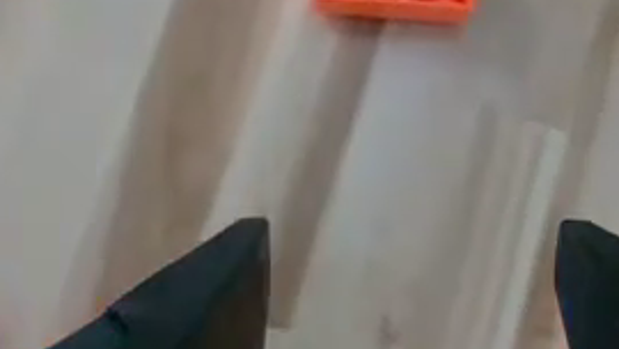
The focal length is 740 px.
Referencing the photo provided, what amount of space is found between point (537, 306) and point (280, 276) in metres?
0.104

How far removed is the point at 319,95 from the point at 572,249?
211mm

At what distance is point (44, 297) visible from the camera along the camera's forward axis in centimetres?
29.4

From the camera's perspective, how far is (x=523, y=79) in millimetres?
309

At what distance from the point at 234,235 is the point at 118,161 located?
0.705 ft

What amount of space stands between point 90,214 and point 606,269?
24.2 cm

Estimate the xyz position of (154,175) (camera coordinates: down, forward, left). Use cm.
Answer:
(0.0, 30.1, 6.1)

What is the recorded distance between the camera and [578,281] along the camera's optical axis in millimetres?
99

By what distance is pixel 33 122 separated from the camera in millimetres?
302

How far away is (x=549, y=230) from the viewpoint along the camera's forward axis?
0.301 meters

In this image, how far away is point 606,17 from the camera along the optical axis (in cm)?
31.3

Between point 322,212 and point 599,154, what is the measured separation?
119 millimetres

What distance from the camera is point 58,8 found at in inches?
12.15

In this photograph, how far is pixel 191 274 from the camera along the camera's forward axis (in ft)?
0.284

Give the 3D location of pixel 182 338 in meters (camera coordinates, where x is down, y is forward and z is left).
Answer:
(0.015, 0.071, 0.012)

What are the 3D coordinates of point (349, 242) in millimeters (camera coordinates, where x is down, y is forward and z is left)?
(27, 299, -17)

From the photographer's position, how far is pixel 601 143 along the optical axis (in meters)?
0.306
